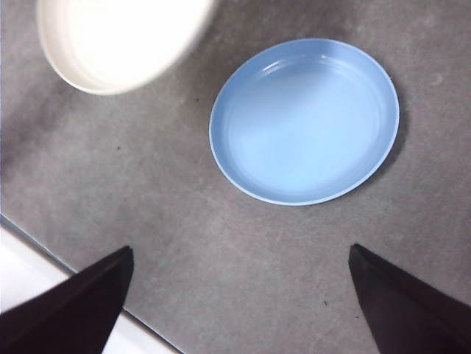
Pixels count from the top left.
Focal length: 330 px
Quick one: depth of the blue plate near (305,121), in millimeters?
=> 372 millimeters
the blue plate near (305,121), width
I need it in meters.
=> 0.197 meters
